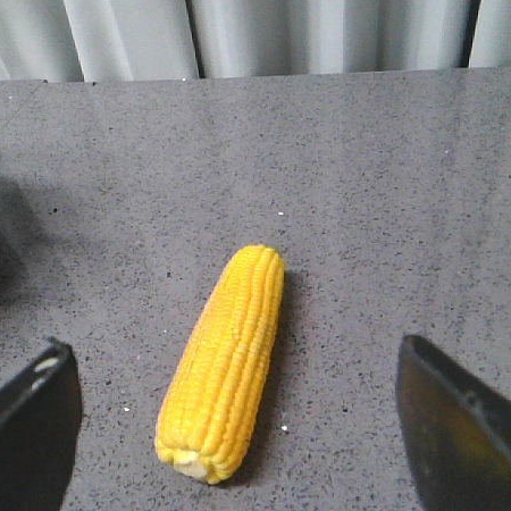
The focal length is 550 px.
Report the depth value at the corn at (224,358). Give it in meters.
About 0.305 m
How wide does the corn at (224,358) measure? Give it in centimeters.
About 4.9 cm
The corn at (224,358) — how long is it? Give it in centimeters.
About 15.3 cm
